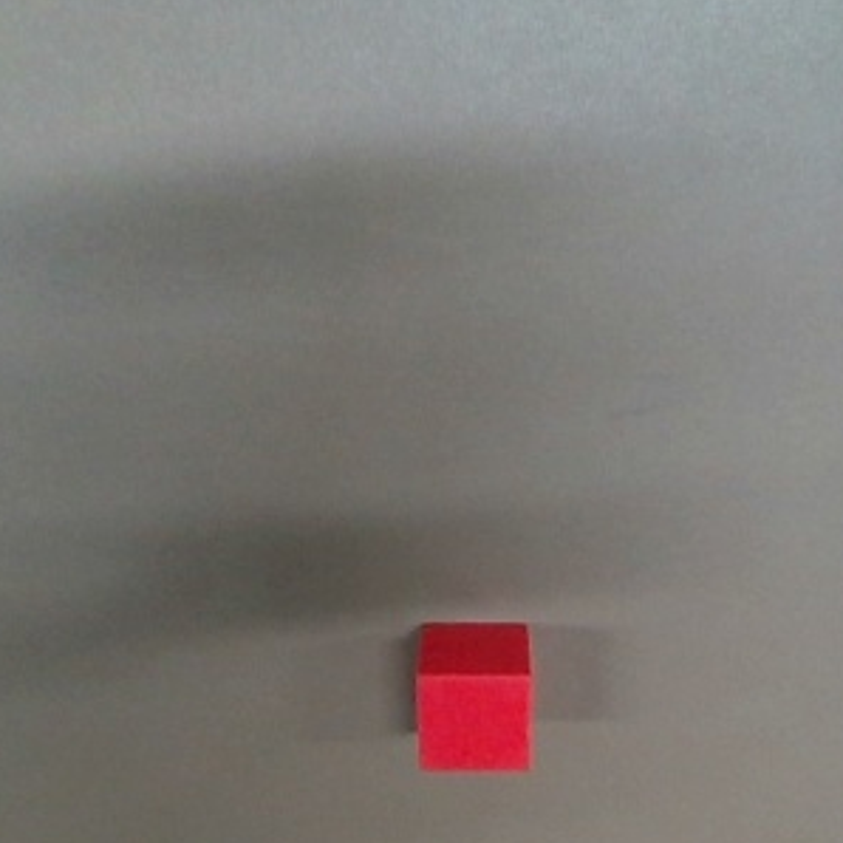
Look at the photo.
- How far from the camera would you say the red cube is (centimeters)?
- roughly 33.4 centimeters
- how wide would u say the red cube is
I need it in centimeters.
- roughly 3.7 centimeters
